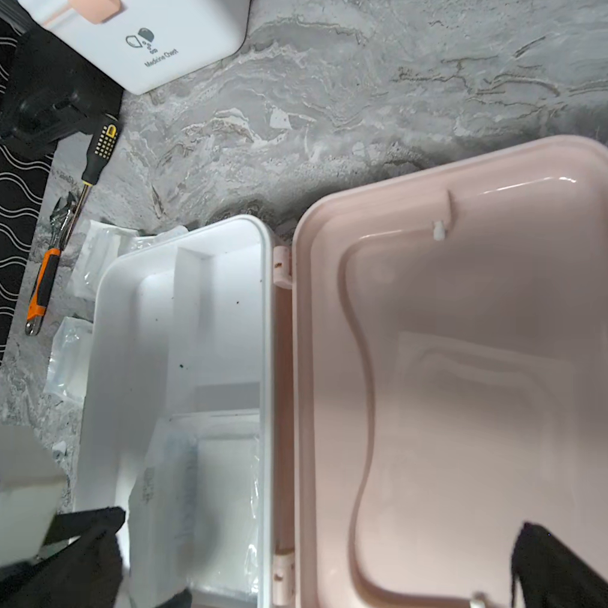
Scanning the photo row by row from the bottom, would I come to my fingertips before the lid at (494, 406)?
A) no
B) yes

B

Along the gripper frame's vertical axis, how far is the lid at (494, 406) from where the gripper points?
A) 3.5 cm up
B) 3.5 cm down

B

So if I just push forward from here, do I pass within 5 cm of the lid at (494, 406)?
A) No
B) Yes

A

